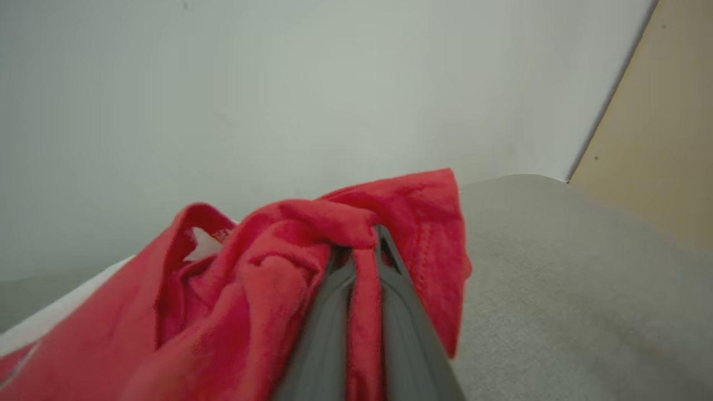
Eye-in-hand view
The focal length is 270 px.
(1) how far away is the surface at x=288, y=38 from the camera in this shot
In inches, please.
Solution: 15.3in
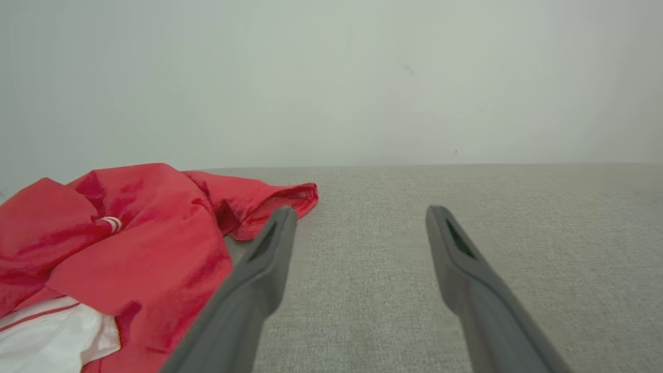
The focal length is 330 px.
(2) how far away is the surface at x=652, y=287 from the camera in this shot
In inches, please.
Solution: 8.4in
